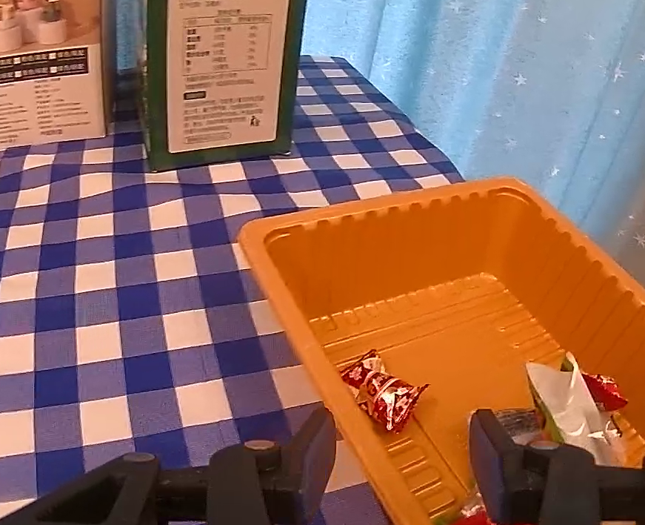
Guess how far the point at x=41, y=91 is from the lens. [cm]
About 43.5 cm
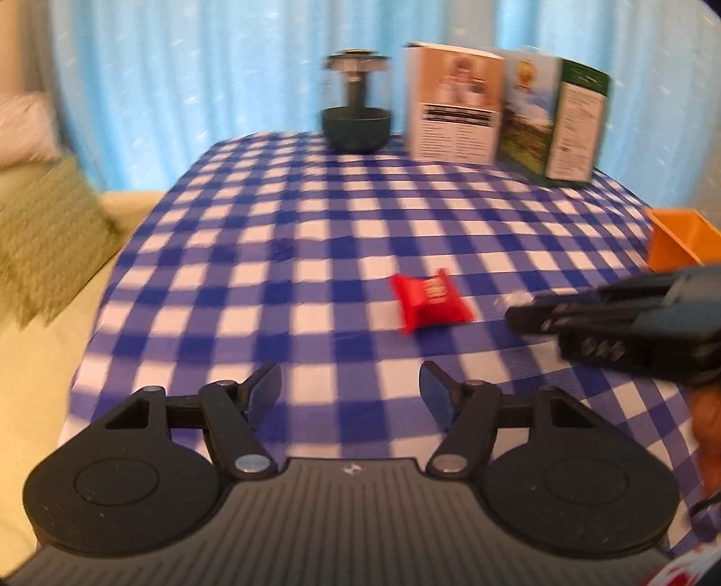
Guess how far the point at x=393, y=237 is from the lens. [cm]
About 30.9 cm
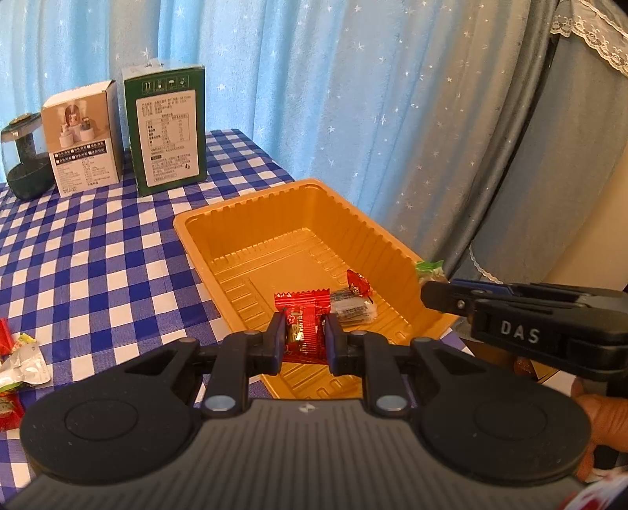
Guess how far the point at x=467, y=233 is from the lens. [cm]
About 110.4 cm
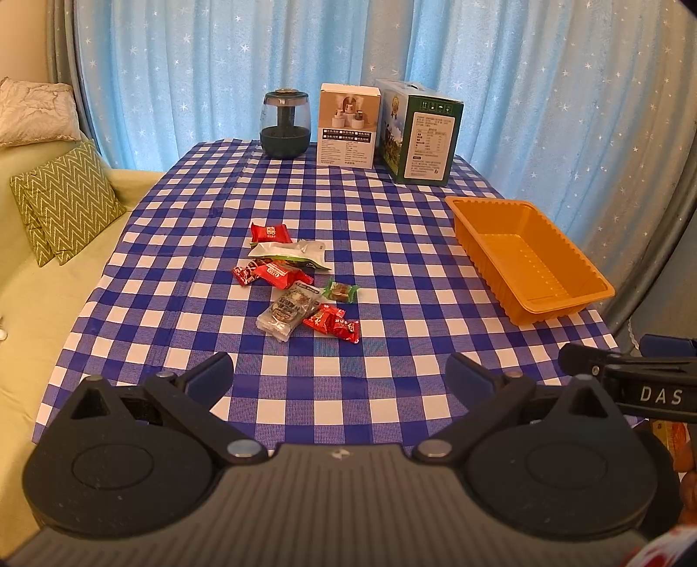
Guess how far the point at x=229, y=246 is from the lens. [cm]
About 47.4 cm
